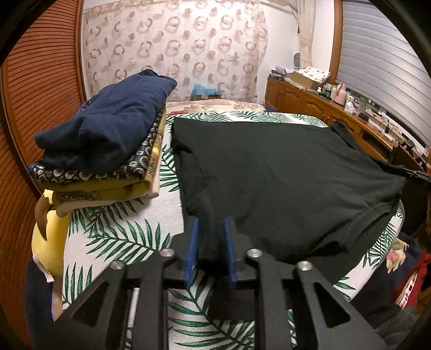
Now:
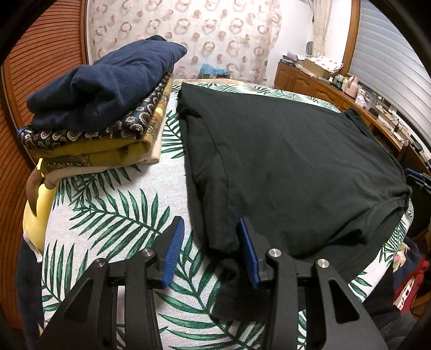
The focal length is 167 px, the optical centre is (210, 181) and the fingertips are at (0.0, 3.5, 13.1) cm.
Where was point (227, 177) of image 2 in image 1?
[214, 207]
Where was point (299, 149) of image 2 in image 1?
[281, 172]
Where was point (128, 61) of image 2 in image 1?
[124, 105]
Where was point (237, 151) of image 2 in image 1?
[223, 181]
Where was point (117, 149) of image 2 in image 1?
[123, 187]
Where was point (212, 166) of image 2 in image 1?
[201, 198]
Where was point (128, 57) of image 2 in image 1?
[124, 98]
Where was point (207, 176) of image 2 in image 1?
[197, 207]
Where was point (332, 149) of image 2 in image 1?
[315, 167]
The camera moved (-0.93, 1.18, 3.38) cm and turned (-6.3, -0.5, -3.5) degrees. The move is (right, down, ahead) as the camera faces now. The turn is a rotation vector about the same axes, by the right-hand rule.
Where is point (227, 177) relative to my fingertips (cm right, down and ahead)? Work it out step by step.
Same point in image 1: (214, 207)
Lens distortion: too large to triangulate
Depth by eye ≈ 14.2 cm
Right of the camera = (x - centre x) · depth / focal length = (227 - 210) · 14.2 / 167 = 1.4 cm
Down from the camera = (y - centre y) · depth / focal length = (177 - 181) · 14.2 / 167 = -0.3 cm
Offset = (right, down, depth) - fingertips = (1.4, -0.3, 14.2) - (0.0, 3.5, 13.1) = (1.4, -3.8, 1.1) cm
If I closed now, would that point be between the fingertips? no
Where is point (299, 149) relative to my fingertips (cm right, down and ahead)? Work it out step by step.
Same point in image 1: (281, 172)
Lens distortion: too large to triangulate
Depth by eye ≈ 19.3 cm
Right of the camera ≈ 11.6 cm
Down from the camera ≈ -4.2 cm
Offset = (right, down, depth) - fingertips = (11.6, -4.2, 19.3) - (0.0, 3.5, 13.1) = (11.6, -7.7, 6.2) cm
If I closed now, would that point be between the fingertips? no
